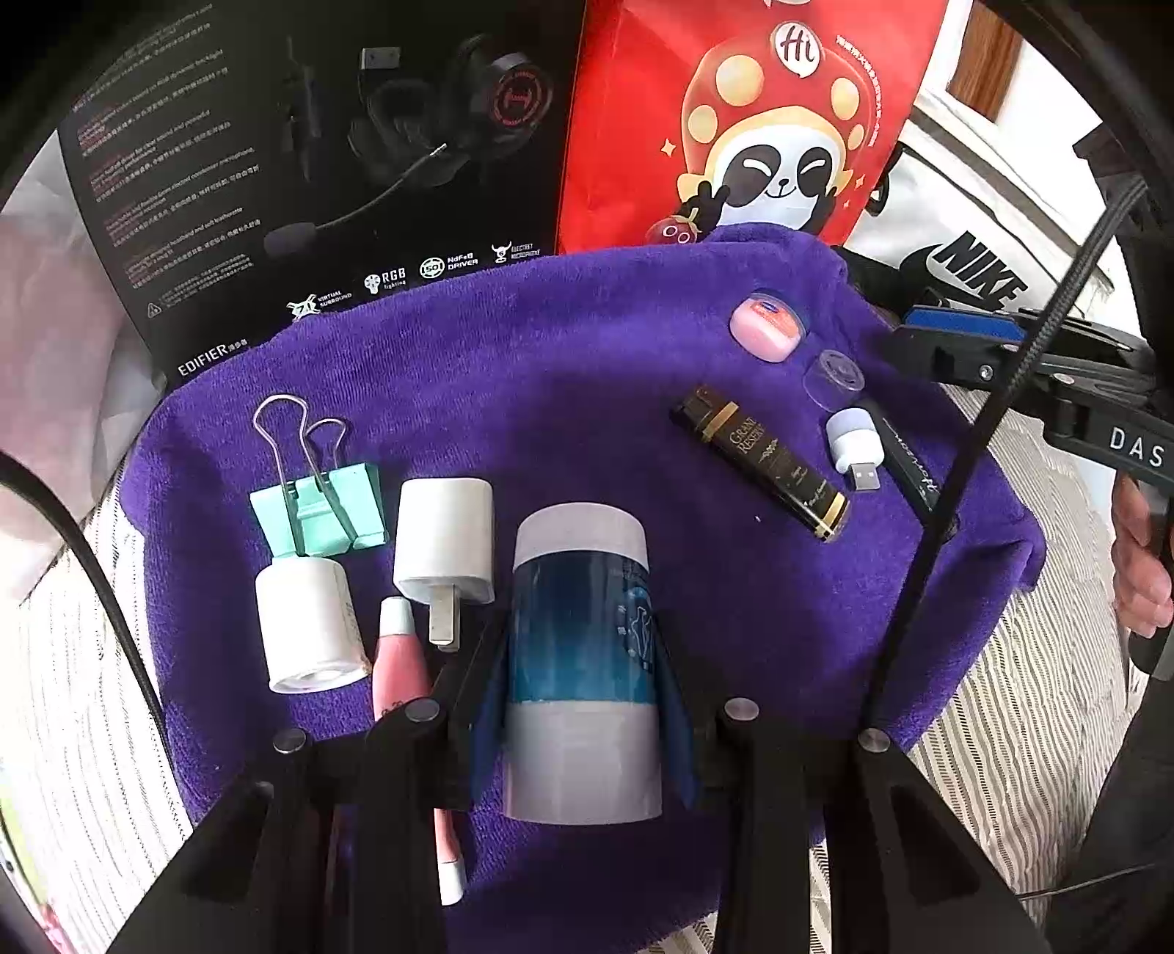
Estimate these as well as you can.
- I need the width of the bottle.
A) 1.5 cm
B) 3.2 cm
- B
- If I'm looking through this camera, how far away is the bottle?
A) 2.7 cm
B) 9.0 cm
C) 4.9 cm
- B
